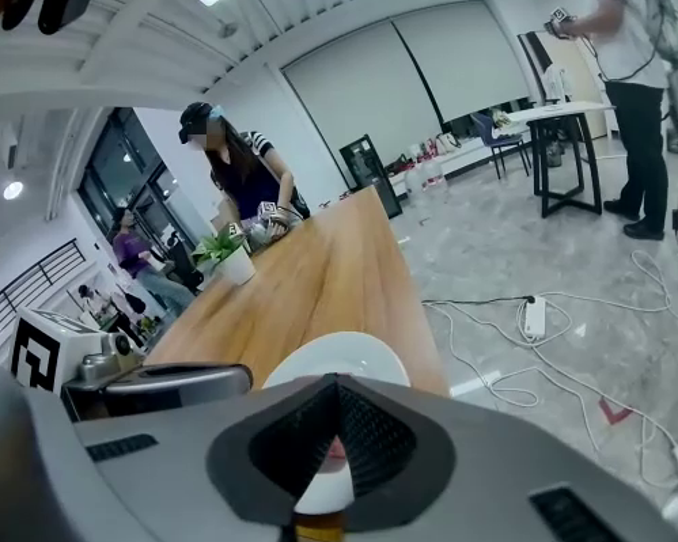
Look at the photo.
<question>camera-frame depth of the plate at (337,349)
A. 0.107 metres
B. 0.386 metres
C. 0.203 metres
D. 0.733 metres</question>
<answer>C.</answer>
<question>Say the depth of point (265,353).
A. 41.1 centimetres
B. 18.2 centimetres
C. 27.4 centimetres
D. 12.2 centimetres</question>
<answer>C.</answer>
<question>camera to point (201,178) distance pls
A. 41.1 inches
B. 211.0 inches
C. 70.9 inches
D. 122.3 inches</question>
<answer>D.</answer>
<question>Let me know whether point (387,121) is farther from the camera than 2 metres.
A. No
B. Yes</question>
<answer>B.</answer>
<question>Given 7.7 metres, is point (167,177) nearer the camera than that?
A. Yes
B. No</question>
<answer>A.</answer>
